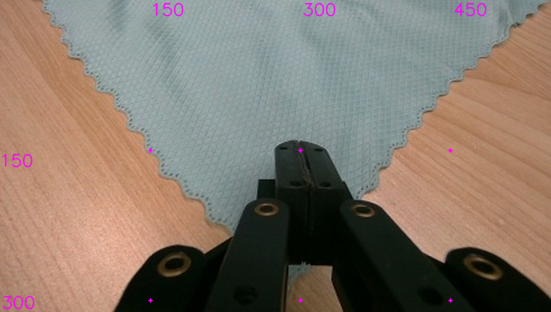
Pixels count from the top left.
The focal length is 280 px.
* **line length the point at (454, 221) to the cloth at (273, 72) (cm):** 10.2
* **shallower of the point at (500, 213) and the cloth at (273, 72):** point at (500, 213)
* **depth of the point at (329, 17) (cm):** 16.0
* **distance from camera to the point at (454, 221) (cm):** 10.9
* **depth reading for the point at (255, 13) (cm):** 15.8
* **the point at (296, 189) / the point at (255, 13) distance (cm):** 12.1
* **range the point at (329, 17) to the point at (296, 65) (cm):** 4.2
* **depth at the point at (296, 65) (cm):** 14.2
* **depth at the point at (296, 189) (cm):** 7.8
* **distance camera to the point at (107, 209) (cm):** 10.6
